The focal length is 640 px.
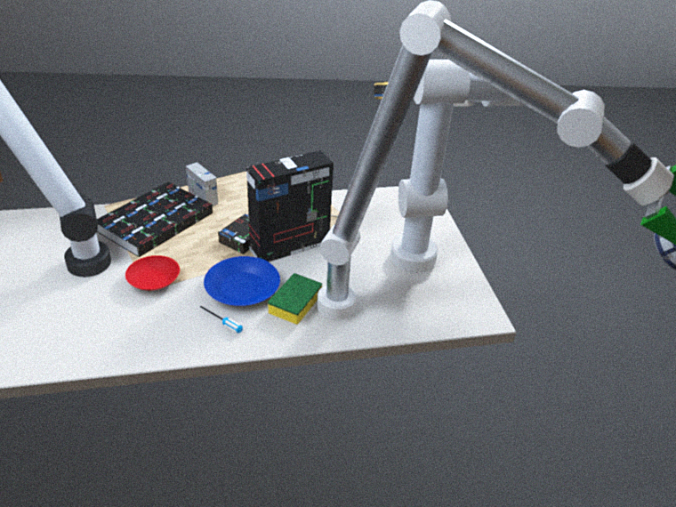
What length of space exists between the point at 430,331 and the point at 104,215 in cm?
74.9

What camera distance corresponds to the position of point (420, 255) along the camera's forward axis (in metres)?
1.340

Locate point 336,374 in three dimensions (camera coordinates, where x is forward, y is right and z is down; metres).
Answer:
(2.114, -0.004, 0.399)

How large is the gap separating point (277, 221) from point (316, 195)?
0.309ft

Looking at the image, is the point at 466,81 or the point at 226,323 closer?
the point at 466,81

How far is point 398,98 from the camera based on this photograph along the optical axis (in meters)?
0.931

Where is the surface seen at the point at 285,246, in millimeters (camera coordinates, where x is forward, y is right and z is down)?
(1352, -109, -14)

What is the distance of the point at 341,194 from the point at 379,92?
27.3cm

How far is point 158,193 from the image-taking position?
148.9cm

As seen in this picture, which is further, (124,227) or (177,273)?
(124,227)

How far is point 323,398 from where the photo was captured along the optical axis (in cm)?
203.6

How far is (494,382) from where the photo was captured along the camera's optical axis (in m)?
2.122

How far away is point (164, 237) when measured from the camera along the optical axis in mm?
1381

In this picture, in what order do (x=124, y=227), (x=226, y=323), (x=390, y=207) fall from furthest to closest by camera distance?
(x=390, y=207), (x=124, y=227), (x=226, y=323)

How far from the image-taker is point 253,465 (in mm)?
1835

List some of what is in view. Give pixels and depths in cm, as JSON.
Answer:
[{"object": "box", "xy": [202, 183], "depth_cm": 146.4}, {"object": "book", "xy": [153, 218], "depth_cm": 141.1}, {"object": "sponge", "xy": [294, 298], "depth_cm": 122.4}]

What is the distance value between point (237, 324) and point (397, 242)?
15.59 inches

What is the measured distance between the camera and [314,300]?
125.0 cm
